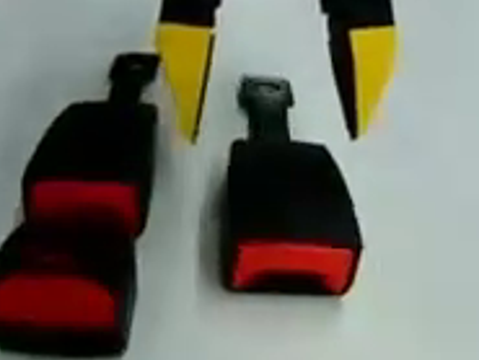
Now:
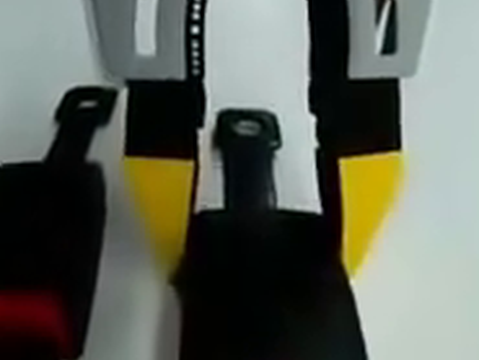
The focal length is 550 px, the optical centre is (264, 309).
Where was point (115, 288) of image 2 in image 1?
[164, 208]
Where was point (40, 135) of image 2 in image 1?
[99, 85]
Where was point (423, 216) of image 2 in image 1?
[406, 159]
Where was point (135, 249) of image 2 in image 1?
[180, 170]
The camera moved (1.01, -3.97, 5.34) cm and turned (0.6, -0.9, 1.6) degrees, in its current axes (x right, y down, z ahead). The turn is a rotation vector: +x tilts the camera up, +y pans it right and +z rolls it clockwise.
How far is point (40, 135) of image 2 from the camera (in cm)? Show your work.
Match in image 1: (99, 85)
Lens distortion: too large to triangulate
Depth ~ 23.6 cm
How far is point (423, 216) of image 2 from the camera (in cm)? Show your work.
Match in image 1: (406, 159)
Lens distortion: too large to triangulate
Depth ~ 22.8 cm
